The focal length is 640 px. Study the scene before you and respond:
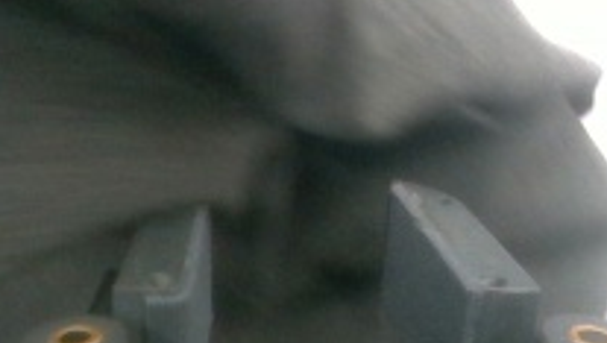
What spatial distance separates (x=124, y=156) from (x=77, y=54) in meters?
0.02

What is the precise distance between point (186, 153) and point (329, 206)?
1.18 inches

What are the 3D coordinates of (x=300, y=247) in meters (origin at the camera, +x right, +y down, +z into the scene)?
(-0.001, 0.013, 0.110)

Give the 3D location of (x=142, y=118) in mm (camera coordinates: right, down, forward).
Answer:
(-25, -8, 95)

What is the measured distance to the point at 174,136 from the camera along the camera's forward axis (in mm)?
95

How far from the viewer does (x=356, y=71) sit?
103 millimetres

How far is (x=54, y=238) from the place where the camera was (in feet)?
0.29

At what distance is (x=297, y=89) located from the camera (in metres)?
0.10

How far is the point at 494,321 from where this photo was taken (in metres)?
0.07

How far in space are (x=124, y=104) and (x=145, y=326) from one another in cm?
3.8

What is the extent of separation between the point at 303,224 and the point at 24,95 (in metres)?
0.05

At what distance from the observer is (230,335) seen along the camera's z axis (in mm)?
105

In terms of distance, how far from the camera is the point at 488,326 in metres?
0.07

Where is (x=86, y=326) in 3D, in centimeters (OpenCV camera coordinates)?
(-2.4, 1.7, 6.6)

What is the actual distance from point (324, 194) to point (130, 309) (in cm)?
5.0

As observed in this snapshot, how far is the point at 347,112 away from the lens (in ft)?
0.34

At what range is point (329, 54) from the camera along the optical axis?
0.10 m

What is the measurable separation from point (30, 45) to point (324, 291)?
6.2 cm
